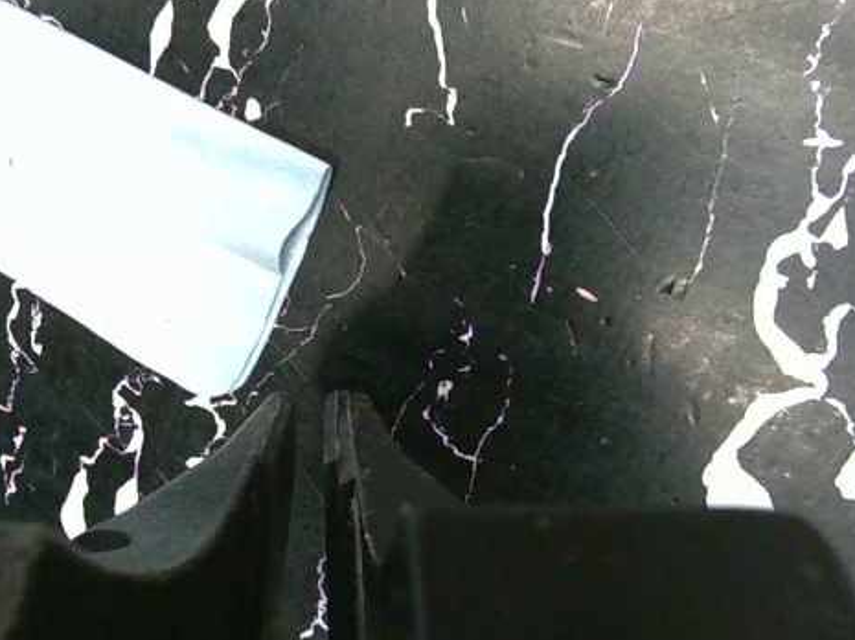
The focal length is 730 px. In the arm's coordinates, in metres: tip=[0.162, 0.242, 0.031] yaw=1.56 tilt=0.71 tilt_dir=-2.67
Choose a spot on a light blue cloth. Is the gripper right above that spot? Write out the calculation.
Light blue cloth: pixel (133, 205)
Where the gripper would land: (341, 377)
Error right in the picture ≈ -0.051 m
Error up in the picture ≈ 0.037 m
Picture right, in the arm's axes = (cos(yaw), sin(yaw)) = (cos(1.56), sin(1.56)) = (0.011, 1.000)
Picture up, in the arm's axes = (-sin(yaw), cos(yaw)) = (-1.000, 0.011)
Move = error right × picture right + error up × picture up = -0.051 × (0.011, 1.000) + 0.037 × (-1.000, 0.011) = (-0.038, -0.051) m
Goal = tip + move = (0.162, 0.242) + (-0.038, -0.051) = (0.124, 0.191) m
Distance to move = √((-0.038)² + (-0.051)²) = 0.064 m
Lined up (within 0.02 m)? 0.064 ≥ 0.02, so no
